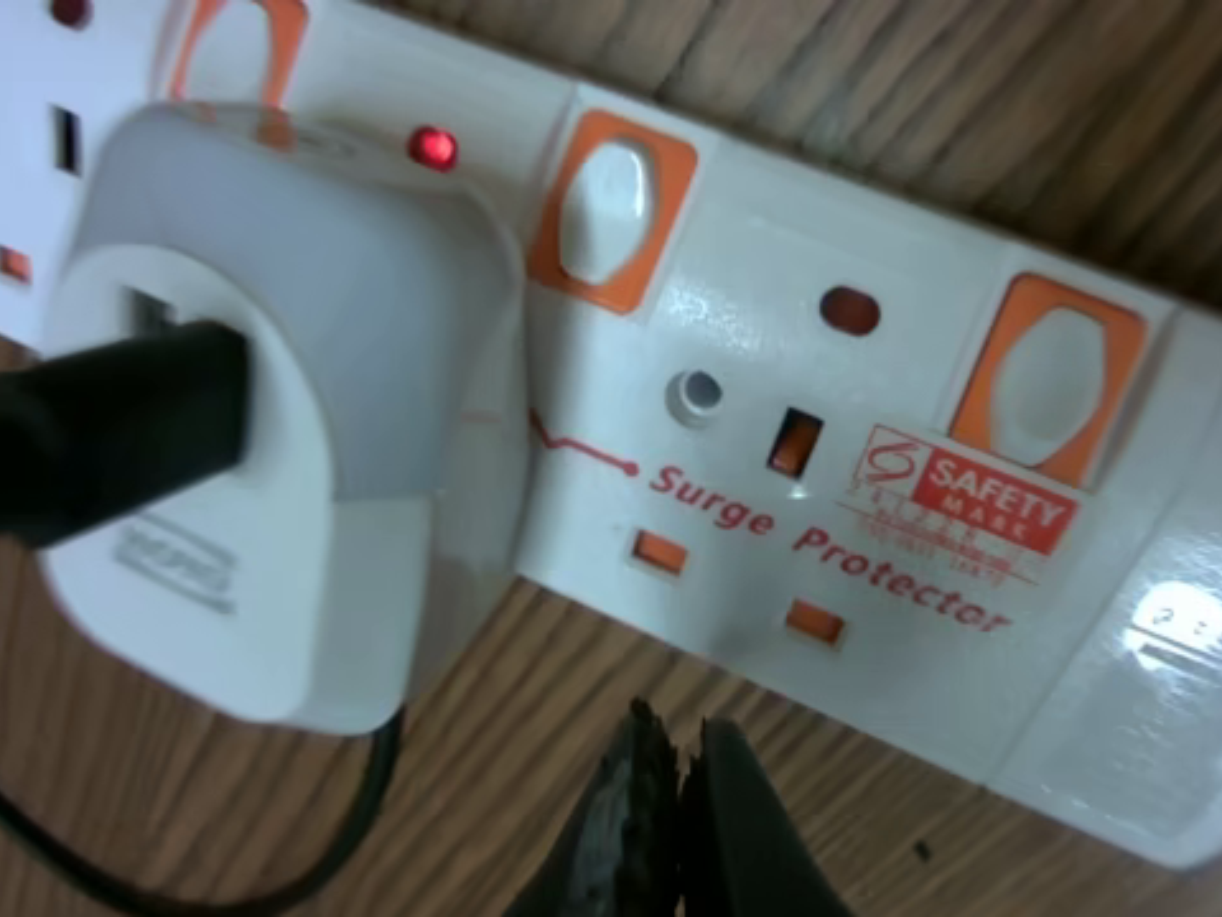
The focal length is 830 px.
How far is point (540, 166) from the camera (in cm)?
9.8
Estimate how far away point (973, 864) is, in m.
0.145
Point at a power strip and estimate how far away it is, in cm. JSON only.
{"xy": [1098, 612], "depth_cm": 9.6}
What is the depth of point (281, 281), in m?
0.073
